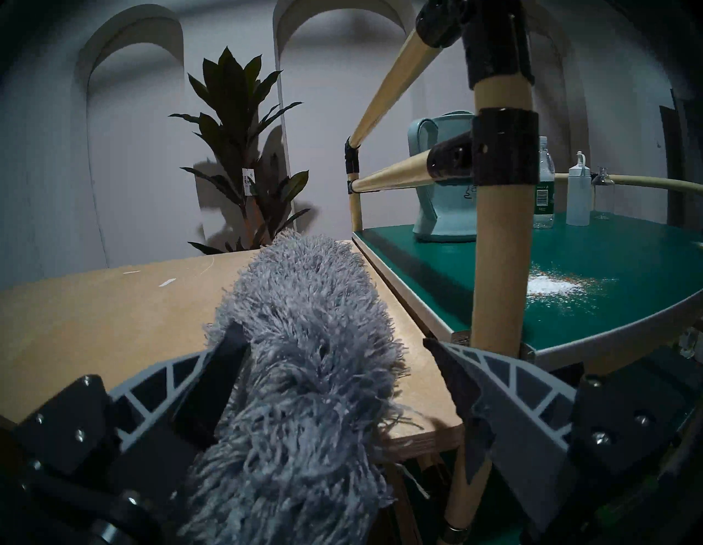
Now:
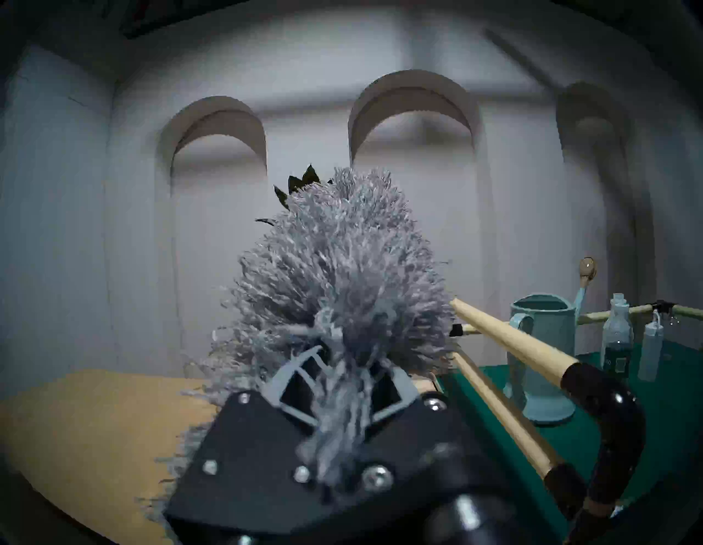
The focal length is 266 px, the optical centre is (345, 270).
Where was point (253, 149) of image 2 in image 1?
[170, 52]
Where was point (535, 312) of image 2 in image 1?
[438, 119]
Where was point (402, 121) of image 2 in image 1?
[334, 17]
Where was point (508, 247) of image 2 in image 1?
hidden
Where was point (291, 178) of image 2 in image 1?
[206, 62]
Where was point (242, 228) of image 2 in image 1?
[160, 137]
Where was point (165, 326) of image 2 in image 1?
[90, 253]
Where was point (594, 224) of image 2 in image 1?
hidden
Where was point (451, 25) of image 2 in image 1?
out of view
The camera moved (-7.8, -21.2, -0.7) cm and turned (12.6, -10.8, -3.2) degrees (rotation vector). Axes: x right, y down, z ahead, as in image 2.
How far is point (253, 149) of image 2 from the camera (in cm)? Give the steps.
Match in image 1: (170, 52)
Lens distortion: too large to triangulate
Estimated depth: about 170.7 cm
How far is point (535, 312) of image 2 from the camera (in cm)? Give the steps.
Match in image 1: (438, 119)
Lens distortion: too large to triangulate
Estimated depth: about 41.8 cm
